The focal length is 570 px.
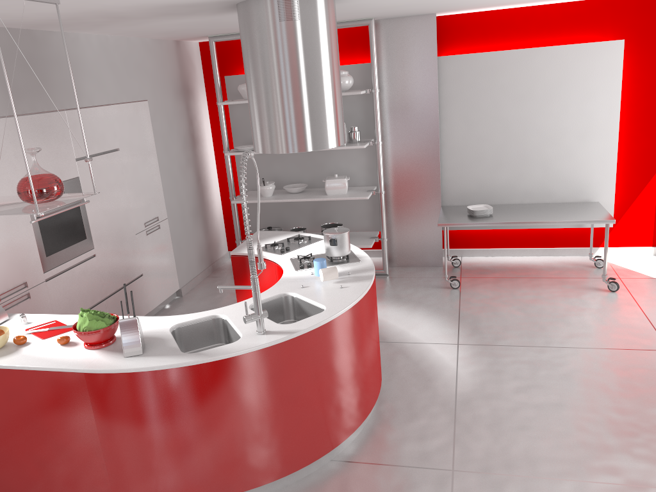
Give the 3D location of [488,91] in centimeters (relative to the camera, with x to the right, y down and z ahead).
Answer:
(160, -154, 565)

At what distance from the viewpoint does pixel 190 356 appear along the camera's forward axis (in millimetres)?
2730

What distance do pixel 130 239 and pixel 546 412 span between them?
370 centimetres

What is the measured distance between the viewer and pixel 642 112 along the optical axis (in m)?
5.66

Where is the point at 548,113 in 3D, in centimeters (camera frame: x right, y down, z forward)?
(217, -130, 559)

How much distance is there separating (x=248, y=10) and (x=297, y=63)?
45 centimetres

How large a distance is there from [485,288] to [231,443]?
134 inches

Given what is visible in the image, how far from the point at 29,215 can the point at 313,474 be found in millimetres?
2628

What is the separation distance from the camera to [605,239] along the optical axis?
16.8 ft

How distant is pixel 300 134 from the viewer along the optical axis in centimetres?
366

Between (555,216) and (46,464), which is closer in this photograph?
(46,464)

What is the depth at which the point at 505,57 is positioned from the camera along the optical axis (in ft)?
18.1

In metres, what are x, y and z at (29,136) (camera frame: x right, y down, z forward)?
(-2.09, -0.77, 3.99)

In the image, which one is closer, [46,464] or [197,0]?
[46,464]

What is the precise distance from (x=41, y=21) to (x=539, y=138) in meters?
4.46

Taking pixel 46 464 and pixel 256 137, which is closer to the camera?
pixel 46 464

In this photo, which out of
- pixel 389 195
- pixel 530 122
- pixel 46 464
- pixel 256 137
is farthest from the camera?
pixel 389 195

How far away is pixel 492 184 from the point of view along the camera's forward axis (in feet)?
19.4

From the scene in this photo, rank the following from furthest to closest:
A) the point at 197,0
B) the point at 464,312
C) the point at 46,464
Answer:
1. the point at 464,312
2. the point at 197,0
3. the point at 46,464

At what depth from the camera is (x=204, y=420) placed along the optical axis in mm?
2775

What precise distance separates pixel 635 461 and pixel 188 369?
241cm

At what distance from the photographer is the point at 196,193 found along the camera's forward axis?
6394mm

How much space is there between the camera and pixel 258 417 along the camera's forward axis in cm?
287
